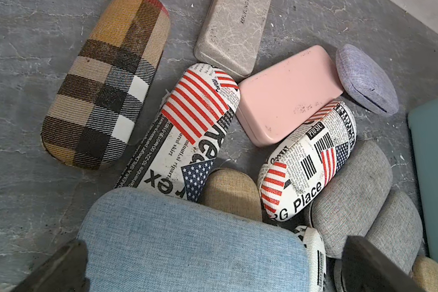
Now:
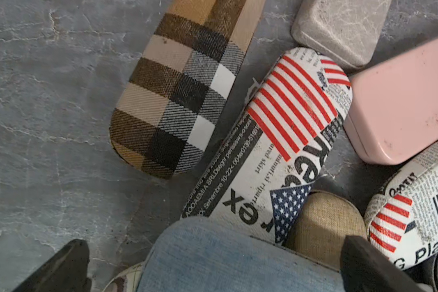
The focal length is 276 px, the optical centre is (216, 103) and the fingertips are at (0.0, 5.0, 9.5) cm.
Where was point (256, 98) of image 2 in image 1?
[167, 101]
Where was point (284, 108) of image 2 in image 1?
[188, 106]
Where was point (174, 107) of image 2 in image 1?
[99, 109]
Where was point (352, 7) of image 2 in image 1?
[235, 33]
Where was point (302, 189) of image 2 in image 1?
[205, 163]
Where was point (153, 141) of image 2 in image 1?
[82, 137]
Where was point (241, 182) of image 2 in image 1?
[158, 163]
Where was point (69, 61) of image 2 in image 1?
out of view
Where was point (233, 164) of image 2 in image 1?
[151, 151]
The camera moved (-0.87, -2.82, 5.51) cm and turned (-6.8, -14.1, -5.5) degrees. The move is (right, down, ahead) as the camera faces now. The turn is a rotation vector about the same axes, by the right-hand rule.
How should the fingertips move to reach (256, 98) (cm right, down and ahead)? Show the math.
Same point in image 1: (167, 101)
Lens distortion: small
Without the rotation = (167, 101) rotated by (6.8, 14.1, 5.5) degrees = (237, 67)
Parallax in y = 67 - 98 = -31 px
Pixels from centre = 67 - 103 = -36 px
Depth = (focal length × move down - pixels from centre × move ahead) / parallax = (276 × (-2.82) - (-36) × 5.51) / (-31) = (-778.32 - (-198.36)) / (-31) = -579.96 / (-31) = 18.7 cm
Right of the camera = (x - centre x) × depth / focal length = (256 - 216) × 18.7 / 276 = 2.7 cm
Down from the camera = (y - centre y) × depth / focal length = (98 - 103) × 18.7 / 276 = -0.3 cm
Offset = (right, down, depth) - fingertips = (2.7, -0.3, 18.7) - (0.0, 5.0, 9.5) = (2.7, -5.3, 9.2) cm
Between the fingers? no
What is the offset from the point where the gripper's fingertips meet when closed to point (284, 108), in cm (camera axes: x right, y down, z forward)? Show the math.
Same point in image 1: (188, 106)
Lens distortion: small
Without the rotation = (188, 106) rotated by (6.8, 14.1, 5.5) degrees = (258, 74)
Parallax in y = 74 - 108 = -34 px
Pixels from centre = 74 - 103 = -29 px
Depth = (focal length × move down - pixels from centre × move ahead) / parallax = (276 × (-2.82) - (-29) × 5.51) / (-34) = (-778.32 - (-159.79)) / (-34) = -618.53 / (-34) = 18.2 cm
Right of the camera = (x - centre x) × depth / focal length = (284 - 216) × 18.2 / 276 = 4.5 cm
Down from the camera = (y - centre y) × depth / focal length = (108 - 103) × 18.2 / 276 = 0.3 cm
Offset = (right, down, depth) - fingertips = (4.5, 0.3, 18.2) - (0.0, 5.0, 9.5) = (4.5, -4.7, 8.7) cm
Between the fingers? no
